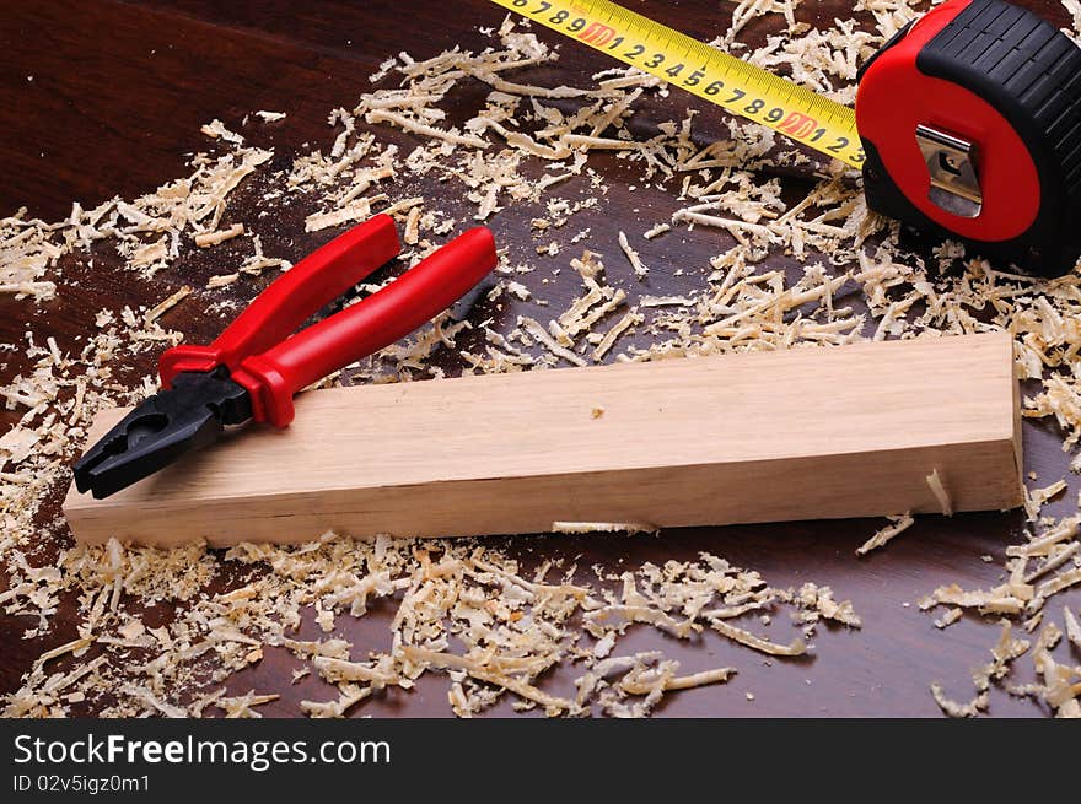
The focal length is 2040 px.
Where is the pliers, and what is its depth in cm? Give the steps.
Pixel: (277, 351)
Edges: (78, 476), (487, 230)
Apparent span = √((487 − 78)² + (476 − 230)²) = 477 px
Physical span ≈ 16.6 cm
Depth = focal length × physical span ÷ apparent span = 2040 × 16.6 ÷ 477 = 71.0 cm
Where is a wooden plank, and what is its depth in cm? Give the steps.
Pixel: (602, 458)
Edges: (71, 495), (1015, 414)
Apparent span = √((1015 − 71)² + (495 − 414)²) = 947 px
Physical span ≈ 31.2 cm
Depth = focal length × physical span ÷ apparent span = 2040 × 31.2 ÷ 947 = 67.2 cm
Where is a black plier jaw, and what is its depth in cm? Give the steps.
Pixel: (162, 431)
Edges: (75, 485), (237, 384)
Apparent span = √((237 − 75)² + (485 − 384)²) = 191 px
Physical span ≈ 6.3 cm
Depth = focal length × physical span ÷ apparent span = 2040 × 6.3 ÷ 191 = 67.3 cm
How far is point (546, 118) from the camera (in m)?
0.832
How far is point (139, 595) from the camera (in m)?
0.689
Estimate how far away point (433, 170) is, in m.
0.819
